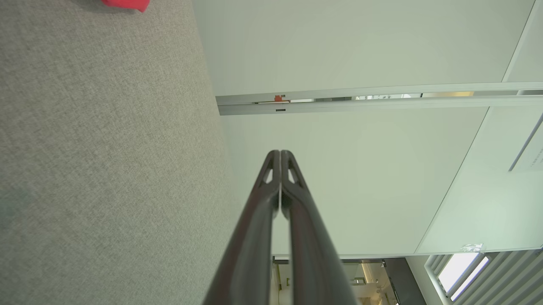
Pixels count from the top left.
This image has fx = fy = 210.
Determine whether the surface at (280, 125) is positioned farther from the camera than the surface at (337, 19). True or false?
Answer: true
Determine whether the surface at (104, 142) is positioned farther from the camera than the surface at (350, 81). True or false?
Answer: false
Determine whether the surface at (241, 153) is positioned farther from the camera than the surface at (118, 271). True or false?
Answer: true
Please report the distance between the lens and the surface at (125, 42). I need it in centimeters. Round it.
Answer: 18
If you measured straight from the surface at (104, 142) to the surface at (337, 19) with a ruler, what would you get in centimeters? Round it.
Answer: 65
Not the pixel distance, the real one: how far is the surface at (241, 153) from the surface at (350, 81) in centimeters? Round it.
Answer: 49
